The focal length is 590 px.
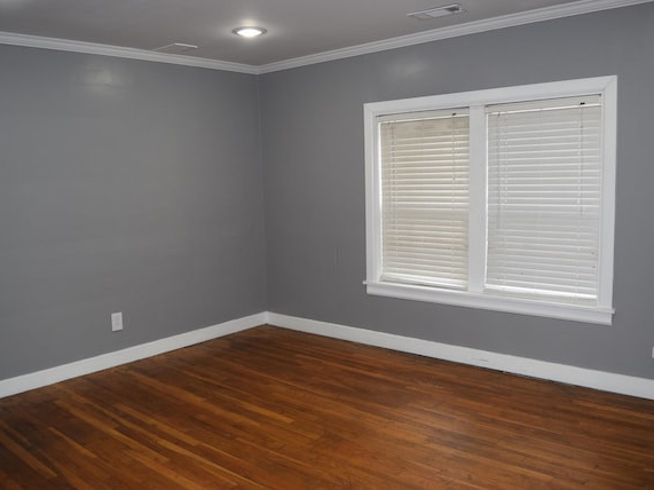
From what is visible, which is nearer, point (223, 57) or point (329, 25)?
point (329, 25)

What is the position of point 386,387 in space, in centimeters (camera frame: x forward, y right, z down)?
(404, 41, 98)

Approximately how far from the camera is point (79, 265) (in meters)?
4.34

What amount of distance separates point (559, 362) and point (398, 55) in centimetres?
254

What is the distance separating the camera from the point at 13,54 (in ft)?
12.9

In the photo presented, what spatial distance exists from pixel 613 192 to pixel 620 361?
1073 millimetres

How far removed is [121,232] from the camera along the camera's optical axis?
4583 millimetres

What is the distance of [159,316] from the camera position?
4.88 metres

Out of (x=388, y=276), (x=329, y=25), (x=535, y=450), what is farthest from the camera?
(x=388, y=276)

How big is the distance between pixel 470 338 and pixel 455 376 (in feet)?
1.16

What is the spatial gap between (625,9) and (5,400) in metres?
4.66

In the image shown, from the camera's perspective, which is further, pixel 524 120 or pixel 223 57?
pixel 223 57

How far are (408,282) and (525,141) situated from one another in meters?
1.43

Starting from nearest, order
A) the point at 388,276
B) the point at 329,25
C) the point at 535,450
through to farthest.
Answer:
1. the point at 535,450
2. the point at 329,25
3. the point at 388,276

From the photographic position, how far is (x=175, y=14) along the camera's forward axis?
3.52 metres

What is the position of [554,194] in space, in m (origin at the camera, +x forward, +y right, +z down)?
(3.95, 1.53, -0.34)

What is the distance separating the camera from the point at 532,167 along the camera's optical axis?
403 cm

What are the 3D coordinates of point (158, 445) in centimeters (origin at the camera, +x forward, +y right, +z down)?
(325, -93, 111)

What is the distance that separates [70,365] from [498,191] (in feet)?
11.0

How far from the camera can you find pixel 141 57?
461 centimetres

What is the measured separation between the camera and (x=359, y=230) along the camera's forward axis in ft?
16.3

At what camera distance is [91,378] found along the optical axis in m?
4.33

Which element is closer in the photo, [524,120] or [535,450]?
[535,450]
